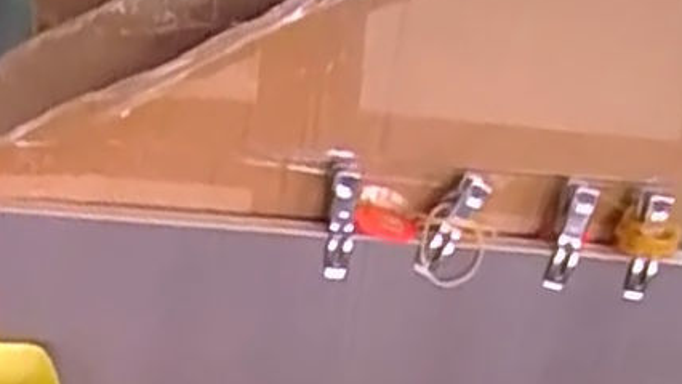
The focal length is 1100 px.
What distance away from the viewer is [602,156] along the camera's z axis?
0.608 metres

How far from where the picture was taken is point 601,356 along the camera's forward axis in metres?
0.627

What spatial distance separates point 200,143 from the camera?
59.5 cm

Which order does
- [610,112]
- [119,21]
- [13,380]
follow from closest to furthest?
[13,380] → [610,112] → [119,21]

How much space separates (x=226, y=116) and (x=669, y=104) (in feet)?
0.813

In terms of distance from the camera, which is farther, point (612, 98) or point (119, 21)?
point (119, 21)

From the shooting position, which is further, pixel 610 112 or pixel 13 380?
pixel 610 112

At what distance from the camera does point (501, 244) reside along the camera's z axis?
606 millimetres

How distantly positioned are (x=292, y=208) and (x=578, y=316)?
169 mm

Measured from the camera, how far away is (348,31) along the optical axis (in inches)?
23.12

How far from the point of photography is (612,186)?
2.028 ft

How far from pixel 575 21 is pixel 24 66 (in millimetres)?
500

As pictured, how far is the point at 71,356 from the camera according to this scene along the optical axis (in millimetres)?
628

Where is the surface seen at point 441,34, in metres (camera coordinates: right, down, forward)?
(0.056, -0.088, 0.630)

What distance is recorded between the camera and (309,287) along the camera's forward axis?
0.601 meters

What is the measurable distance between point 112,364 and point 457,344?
7.88 inches

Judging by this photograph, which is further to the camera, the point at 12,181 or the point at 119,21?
the point at 119,21

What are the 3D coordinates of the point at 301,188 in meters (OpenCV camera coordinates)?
(-0.022, -0.002, 0.604)

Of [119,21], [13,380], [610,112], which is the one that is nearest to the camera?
[13,380]

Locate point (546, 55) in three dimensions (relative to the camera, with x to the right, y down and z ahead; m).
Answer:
(0.112, -0.074, 0.615)

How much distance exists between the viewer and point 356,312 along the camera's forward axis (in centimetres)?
60.6

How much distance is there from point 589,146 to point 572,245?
0.181 feet

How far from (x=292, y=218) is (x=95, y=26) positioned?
395 mm
